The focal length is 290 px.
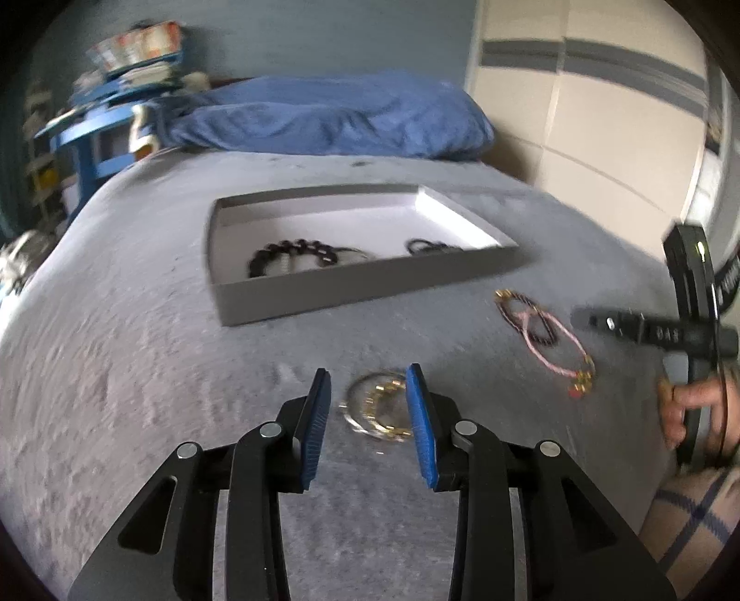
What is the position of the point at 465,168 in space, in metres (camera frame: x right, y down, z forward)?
(0.334, -0.475, 0.872)

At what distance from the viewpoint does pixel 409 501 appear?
10.6 centimetres

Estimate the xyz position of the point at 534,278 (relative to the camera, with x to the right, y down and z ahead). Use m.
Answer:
(0.193, -0.032, 0.293)

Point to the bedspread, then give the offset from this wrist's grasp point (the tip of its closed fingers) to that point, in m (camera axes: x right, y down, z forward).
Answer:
(139, 370), offset (-0.149, 0.007, 0.005)

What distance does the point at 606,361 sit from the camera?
190 millimetres

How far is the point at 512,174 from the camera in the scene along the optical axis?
4.834ft

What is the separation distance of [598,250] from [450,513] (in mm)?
588

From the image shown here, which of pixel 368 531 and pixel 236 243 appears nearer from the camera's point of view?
pixel 368 531

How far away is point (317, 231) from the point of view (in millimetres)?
307

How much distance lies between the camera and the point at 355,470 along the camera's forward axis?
11.7cm

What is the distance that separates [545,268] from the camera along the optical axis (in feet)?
1.050

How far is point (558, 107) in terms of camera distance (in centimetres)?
100.2

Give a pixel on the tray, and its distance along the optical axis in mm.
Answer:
(361, 289), 212 mm

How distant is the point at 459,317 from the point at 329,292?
10.2 cm

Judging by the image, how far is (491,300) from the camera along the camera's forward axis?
0.244 metres

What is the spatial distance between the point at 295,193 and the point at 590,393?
0.367 metres

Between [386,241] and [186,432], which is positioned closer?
[186,432]

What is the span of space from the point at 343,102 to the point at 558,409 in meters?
1.161

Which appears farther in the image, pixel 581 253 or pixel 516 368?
pixel 581 253
